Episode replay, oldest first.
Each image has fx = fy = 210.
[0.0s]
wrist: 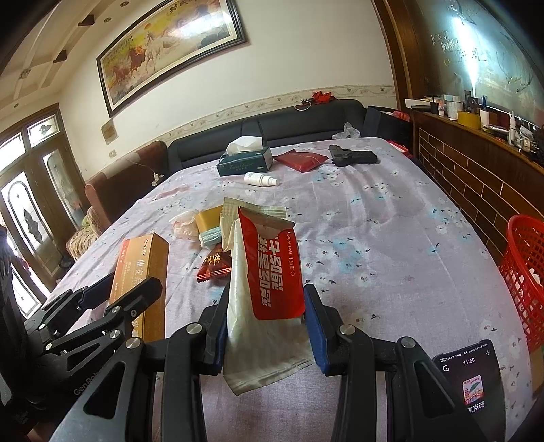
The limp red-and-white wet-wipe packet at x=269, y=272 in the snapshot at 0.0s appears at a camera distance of 4.2 in.
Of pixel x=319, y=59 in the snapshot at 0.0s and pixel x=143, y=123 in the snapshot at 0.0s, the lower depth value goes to pixel x=319, y=59 in the snapshot at 0.0s.
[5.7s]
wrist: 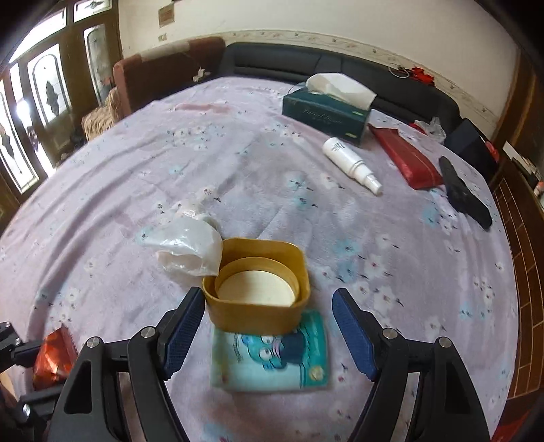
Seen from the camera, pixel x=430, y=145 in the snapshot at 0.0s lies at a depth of 29.8 in.
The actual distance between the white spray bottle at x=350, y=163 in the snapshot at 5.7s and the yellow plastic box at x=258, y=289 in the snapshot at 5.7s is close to 7.6 in.
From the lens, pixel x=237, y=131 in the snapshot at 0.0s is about 60.2 in away.
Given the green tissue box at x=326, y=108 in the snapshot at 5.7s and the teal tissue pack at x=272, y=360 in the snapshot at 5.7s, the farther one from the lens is the green tissue box.
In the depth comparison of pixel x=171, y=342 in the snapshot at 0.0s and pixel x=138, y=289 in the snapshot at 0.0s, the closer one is pixel x=171, y=342 in the snapshot at 0.0s.
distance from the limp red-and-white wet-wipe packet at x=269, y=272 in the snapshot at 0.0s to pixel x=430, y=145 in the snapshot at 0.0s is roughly 45.7 in
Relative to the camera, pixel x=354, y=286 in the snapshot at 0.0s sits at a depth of 7.9 in.
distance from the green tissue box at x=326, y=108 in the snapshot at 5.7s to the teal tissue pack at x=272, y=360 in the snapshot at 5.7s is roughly 13.1 in
